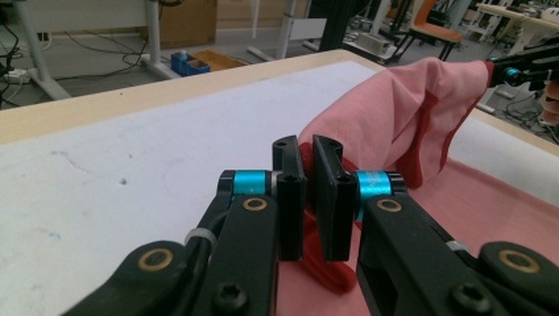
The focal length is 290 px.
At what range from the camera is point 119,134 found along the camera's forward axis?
276 millimetres

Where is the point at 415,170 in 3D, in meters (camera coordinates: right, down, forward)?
(0.125, 0.011, 0.263)

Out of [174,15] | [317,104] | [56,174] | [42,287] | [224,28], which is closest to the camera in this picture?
[42,287]

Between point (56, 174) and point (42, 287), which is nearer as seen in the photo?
point (42, 287)

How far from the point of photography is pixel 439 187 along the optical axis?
31.4cm

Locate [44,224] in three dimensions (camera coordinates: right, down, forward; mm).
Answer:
(-158, 45, 191)

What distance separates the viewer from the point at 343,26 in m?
1.325

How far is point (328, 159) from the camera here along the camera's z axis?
0.320ft

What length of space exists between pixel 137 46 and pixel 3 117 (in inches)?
78.66

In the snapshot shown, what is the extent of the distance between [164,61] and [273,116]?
1.736m

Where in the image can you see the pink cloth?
(408,119)

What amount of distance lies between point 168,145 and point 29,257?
5.33 inches

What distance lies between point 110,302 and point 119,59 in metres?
2.120

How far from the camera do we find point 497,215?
296mm

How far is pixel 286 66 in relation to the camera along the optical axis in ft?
1.833

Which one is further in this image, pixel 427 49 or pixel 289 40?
pixel 427 49

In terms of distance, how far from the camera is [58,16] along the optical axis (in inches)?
51.48

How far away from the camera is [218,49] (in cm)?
225.6
